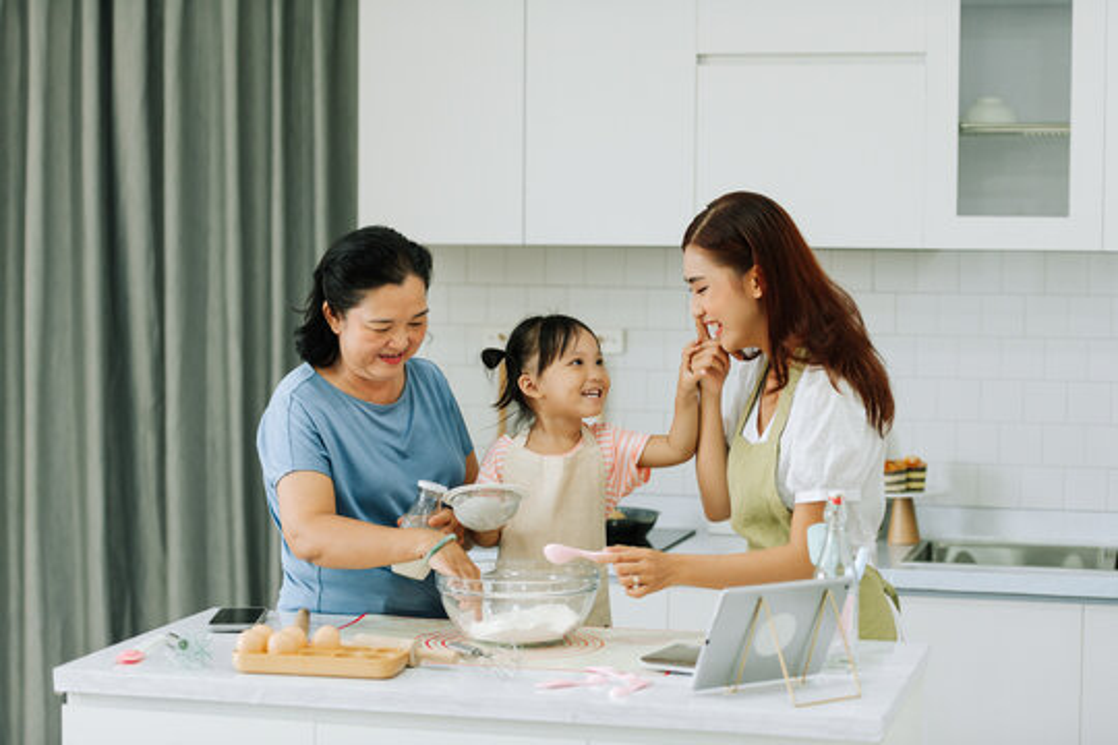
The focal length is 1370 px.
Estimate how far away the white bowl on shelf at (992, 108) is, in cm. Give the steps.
Edge pixels: (963, 117), (1016, 117)
Real size ≈ 13.6 cm
Size in the image = 1016 − 963 = 53 px
Depth = focal length × real size ÷ size in the image = 1370 × 13.6 ÷ 53 = 351.5 cm
